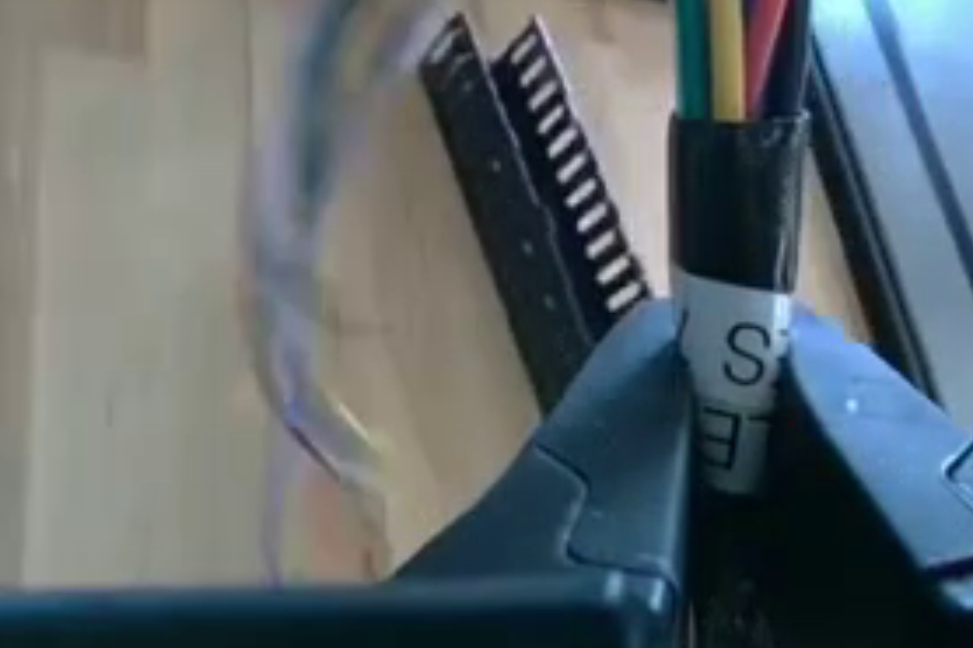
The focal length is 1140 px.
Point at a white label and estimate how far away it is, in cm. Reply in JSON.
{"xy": [733, 316], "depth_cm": 8.8}
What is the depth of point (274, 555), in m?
0.418
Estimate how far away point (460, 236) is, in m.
0.538
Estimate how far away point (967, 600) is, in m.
0.055
